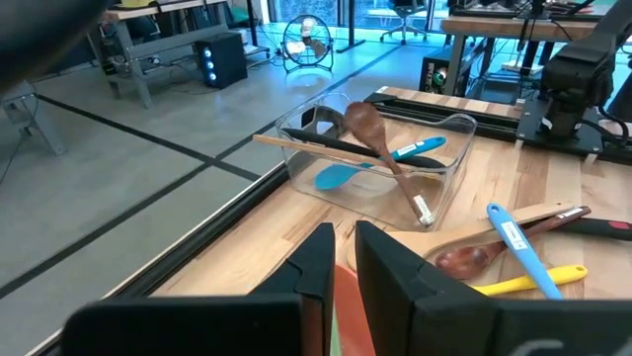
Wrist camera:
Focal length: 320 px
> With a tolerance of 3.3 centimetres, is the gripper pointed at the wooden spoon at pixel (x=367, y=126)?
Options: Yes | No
No
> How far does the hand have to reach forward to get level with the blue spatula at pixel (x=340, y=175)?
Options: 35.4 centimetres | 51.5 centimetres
35.4 centimetres
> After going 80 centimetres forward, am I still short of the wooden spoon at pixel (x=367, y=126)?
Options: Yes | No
No
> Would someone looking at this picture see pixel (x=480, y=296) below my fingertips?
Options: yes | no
yes
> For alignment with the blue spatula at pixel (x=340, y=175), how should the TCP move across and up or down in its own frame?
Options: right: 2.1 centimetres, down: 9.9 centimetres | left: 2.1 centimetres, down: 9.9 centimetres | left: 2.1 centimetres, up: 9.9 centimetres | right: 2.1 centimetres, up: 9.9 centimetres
right: 2.1 centimetres, down: 9.9 centimetres
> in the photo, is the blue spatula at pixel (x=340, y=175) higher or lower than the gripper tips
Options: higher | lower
higher
